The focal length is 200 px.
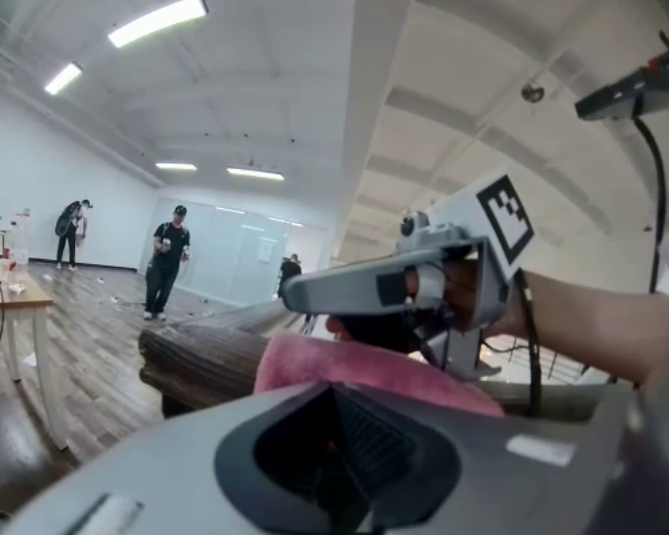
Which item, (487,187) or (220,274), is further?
(220,274)

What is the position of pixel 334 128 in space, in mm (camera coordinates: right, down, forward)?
(16, -2367, 3115)

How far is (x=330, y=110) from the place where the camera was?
2750 millimetres

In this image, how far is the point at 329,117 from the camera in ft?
9.488

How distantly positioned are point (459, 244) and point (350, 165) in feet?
5.659

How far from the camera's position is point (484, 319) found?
0.113 m

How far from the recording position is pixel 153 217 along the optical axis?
4.279m

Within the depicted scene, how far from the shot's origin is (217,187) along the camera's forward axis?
4544mm

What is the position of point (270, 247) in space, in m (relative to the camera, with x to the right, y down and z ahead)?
(-1.477, -0.477, 4.551)

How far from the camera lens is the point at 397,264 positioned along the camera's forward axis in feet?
0.391

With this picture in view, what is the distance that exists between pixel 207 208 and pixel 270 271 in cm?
231.2

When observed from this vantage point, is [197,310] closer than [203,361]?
No

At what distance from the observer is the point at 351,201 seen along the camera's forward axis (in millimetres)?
2336

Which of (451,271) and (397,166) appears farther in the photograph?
(397,166)

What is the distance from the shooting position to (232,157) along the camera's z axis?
4463 millimetres

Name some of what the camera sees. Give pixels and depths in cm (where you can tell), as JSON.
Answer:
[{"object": "handrail", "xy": [197, 353], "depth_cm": 10.7}, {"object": "pink cloth", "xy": [351, 368]}]

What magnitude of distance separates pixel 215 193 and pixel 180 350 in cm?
561.4

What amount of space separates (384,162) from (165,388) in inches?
167.88
